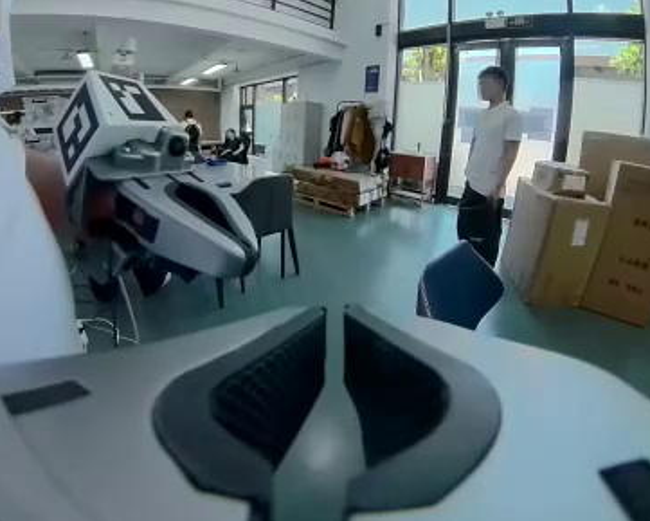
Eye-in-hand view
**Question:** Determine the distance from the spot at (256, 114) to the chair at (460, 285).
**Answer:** roughly 6.72 metres

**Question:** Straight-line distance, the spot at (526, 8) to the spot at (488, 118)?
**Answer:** roughly 2.68 metres

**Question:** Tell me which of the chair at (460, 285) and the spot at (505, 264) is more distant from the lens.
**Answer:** the spot at (505, 264)

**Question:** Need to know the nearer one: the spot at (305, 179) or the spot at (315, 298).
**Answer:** the spot at (315, 298)

